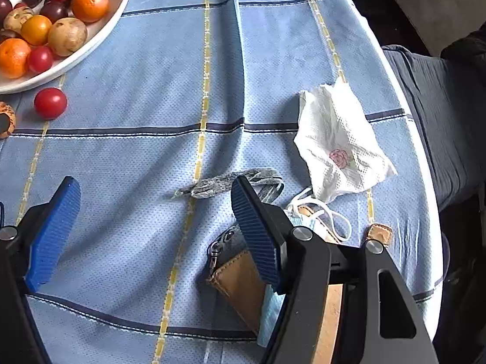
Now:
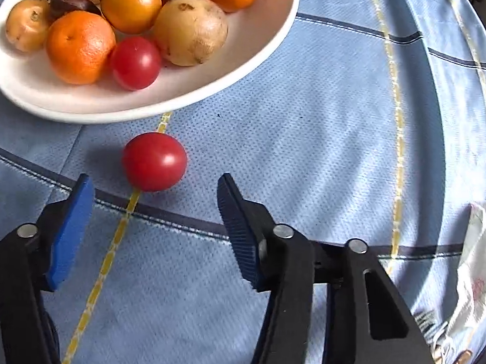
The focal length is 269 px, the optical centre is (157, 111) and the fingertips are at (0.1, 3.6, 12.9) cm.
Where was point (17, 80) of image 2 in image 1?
out of view
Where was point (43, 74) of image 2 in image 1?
out of view
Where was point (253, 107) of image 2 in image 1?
[105, 69]
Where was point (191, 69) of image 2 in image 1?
[69, 56]
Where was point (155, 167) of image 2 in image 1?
[49, 105]
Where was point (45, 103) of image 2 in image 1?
[0, 88]
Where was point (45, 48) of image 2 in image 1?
out of view
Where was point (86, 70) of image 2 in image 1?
[16, 67]
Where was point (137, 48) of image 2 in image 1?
[39, 51]
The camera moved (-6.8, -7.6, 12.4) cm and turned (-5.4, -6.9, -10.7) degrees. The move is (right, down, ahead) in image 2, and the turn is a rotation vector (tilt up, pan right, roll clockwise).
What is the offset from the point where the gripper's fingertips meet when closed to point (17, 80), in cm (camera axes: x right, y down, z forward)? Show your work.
Same point in image 1: out of view, so can't triangulate
Depth ≈ 17.5 cm
Right of the camera ≈ -10.1 cm
Down from the camera ≈ -2.3 cm
From the fingertips = (right, down, depth) − fingertips = (-10.1, -2.3, 17.5) − (0.1, 3.6, 12.9) = (-10.2, -5.9, 4.6) cm
Between the fingers? no
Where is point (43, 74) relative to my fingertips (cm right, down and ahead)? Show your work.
Same point in image 1: out of view, so can't triangulate
Depth ≈ 19.1 cm
Right of the camera ≈ -8.7 cm
Down from the camera ≈ -2.8 cm
From the fingertips = (right, down, depth) − fingertips = (-8.7, -2.8, 19.1) − (0.1, 3.6, 12.9) = (-8.8, -6.4, 6.2) cm
Between the fingers? no
